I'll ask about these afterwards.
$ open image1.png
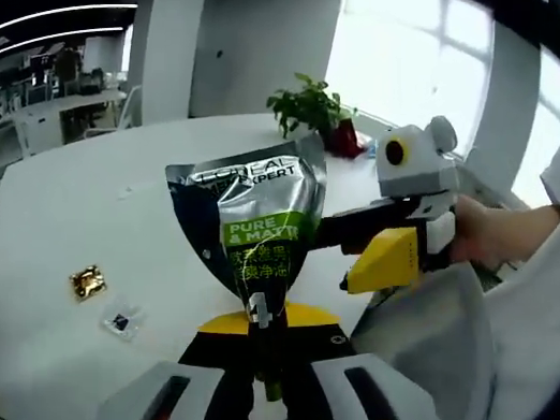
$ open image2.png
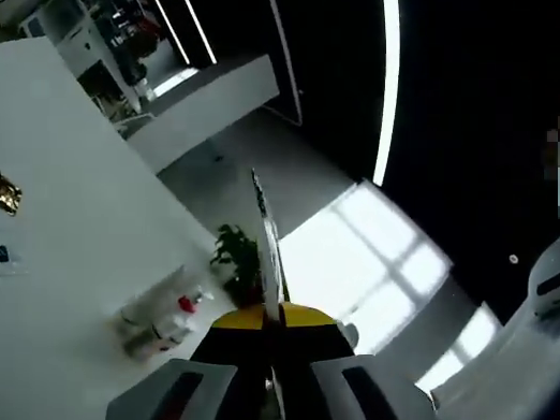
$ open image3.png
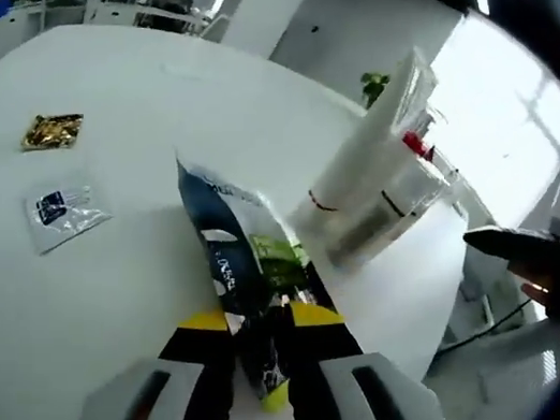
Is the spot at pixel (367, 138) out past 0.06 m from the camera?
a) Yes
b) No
a
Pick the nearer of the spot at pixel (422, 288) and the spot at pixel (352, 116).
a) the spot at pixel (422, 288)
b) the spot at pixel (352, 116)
a
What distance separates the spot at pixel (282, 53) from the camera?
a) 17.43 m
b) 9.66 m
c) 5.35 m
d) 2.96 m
d
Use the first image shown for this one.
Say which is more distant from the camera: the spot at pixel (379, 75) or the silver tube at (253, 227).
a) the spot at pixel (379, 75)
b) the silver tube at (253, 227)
a
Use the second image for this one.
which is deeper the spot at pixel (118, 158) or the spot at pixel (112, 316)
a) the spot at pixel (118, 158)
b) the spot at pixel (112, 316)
a
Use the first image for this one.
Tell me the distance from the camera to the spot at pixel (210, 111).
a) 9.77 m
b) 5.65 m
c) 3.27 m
c
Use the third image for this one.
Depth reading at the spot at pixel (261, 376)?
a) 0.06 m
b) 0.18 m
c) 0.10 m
c
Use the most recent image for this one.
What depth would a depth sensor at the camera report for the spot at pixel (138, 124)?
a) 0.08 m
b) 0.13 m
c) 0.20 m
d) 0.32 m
c
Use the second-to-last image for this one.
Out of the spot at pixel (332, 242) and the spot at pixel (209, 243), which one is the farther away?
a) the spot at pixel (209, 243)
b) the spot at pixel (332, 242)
b
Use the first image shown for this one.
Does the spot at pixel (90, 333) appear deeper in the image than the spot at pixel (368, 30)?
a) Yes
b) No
b
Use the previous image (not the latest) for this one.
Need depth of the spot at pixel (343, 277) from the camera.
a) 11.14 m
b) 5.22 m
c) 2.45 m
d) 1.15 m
c
